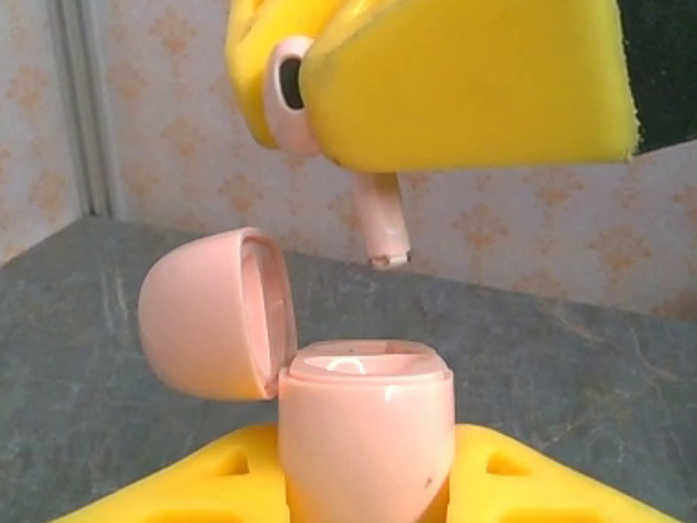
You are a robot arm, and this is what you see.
From the pale pink charging case @ [364, 498], how far is the pale pink earbud @ [380, 211]? Measure in centimeters. Number only. 3.6
From the point at [619, 112], how far is the point at [378, 397]? Measure in centimeters. Number only. 4.3
From the point at [8, 424], how far is the point at [19, 358]? Measure in centimeters. Number only. 8.6
